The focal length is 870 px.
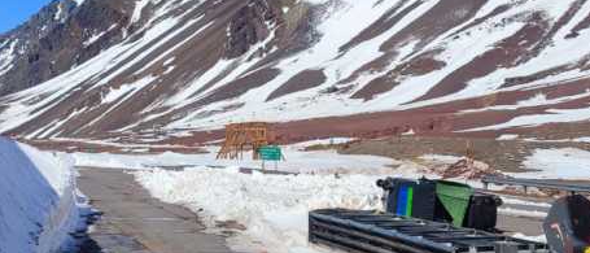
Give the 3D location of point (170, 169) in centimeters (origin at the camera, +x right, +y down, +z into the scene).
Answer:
(-627, 215, 4329)

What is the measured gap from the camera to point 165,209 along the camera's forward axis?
20981 mm

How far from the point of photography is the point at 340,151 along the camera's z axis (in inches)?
2233

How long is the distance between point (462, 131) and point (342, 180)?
152 feet

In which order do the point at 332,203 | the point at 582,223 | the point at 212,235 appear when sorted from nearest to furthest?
the point at 582,223, the point at 212,235, the point at 332,203

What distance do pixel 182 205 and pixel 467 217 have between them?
32.5 feet

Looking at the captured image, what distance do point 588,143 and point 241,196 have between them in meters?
32.9

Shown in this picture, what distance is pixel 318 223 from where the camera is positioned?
13887 mm

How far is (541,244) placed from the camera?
1078 cm

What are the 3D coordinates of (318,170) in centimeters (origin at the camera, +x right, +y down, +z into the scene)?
(104, 207, 4138)

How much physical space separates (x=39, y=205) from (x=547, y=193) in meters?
17.2

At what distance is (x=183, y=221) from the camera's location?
59.8 feet

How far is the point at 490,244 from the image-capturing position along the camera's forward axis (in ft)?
32.9

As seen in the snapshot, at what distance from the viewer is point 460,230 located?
12.2 meters

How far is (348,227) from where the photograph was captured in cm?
1276

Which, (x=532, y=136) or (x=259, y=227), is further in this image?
(x=532, y=136)

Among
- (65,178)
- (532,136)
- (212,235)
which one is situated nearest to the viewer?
(212,235)

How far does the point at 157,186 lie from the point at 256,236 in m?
12.4

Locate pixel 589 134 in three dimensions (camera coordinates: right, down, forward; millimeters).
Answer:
(18961, 447, 58759)

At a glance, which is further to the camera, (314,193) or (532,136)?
(532,136)

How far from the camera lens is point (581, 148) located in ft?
153

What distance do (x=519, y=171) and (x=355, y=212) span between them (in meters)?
25.0

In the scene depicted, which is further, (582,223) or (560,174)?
(560,174)
